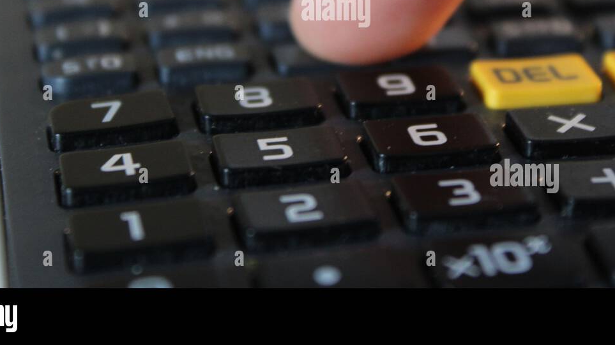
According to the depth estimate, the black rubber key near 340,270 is 125 mm from the camera.
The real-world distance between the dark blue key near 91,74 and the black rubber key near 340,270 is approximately 35 mm.
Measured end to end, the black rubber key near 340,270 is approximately 12 mm.
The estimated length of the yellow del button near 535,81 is 11 mm.
